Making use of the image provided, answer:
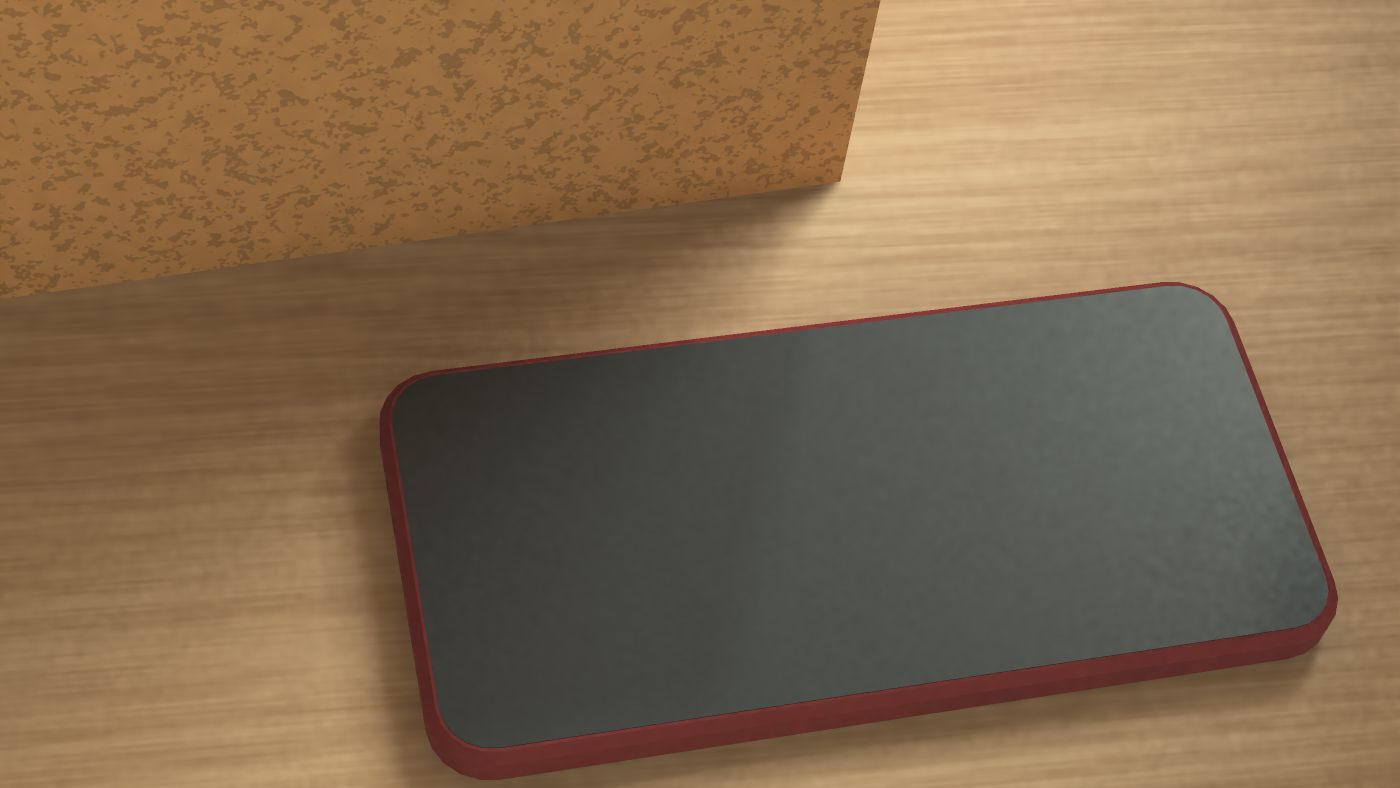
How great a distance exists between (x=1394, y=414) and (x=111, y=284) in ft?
0.69

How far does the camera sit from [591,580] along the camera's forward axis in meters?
0.36

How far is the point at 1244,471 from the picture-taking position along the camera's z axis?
1.266 ft

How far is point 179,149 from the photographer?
0.37 m

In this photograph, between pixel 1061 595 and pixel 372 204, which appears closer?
pixel 1061 595

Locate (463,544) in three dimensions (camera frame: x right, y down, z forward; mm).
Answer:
(-35, 23, 366)

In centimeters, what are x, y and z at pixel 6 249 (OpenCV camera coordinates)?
(-10.9, -2.3, 38.2)

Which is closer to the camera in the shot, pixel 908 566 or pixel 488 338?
pixel 908 566

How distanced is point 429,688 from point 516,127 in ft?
0.30

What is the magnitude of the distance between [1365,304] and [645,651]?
0.474ft

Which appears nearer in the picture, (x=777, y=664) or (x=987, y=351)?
(x=777, y=664)

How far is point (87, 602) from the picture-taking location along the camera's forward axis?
36.5 centimetres

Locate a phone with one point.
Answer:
(840,526)

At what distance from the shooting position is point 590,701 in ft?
1.16

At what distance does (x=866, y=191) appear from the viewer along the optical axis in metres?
0.42

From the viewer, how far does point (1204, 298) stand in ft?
1.32

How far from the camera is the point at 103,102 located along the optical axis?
359 millimetres

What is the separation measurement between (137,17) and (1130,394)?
16.5 cm
